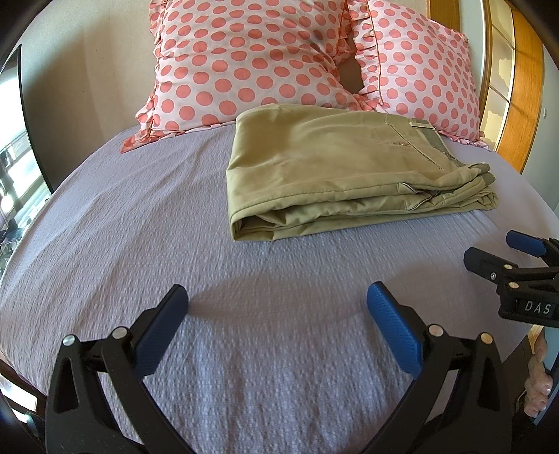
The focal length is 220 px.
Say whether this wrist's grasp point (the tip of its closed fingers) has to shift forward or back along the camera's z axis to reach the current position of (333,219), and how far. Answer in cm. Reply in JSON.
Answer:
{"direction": "forward", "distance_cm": 2.4}

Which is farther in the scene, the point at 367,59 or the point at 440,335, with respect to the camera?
the point at 367,59

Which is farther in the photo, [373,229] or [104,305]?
[373,229]

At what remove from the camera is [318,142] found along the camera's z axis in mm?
225

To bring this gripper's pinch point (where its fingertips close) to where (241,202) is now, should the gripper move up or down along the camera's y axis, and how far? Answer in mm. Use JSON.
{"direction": "up", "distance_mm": 52}

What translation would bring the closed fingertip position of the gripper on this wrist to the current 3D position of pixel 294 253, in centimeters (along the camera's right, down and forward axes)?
(1.1, -1.8, 1.2)

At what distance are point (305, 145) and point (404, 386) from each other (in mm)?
233

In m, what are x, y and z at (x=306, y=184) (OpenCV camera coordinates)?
(0.019, -0.029, 0.140)

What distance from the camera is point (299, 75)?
32.4 centimetres

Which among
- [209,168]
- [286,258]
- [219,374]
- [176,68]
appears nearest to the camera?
[219,374]

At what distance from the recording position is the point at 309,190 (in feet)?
0.449

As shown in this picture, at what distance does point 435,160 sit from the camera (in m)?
0.204

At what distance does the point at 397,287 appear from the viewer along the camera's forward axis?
0.118m

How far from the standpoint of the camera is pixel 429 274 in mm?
122

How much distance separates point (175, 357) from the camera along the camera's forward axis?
0.090m

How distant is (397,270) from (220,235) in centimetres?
12.8

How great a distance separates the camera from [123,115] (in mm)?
439

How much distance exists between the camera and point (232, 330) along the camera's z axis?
4.11 inches

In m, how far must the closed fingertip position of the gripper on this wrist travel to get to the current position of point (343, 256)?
0.047

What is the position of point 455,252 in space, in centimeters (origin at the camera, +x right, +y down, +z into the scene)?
(14.8, 2.0, 13.3)

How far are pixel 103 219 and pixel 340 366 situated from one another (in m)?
0.243

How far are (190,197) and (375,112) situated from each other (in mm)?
307

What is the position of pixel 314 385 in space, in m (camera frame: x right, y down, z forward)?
(0.017, 0.076, 0.082)

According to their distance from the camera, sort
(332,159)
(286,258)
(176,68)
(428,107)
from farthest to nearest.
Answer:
(428,107) > (176,68) > (332,159) > (286,258)

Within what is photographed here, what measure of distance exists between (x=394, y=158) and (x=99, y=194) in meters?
0.358
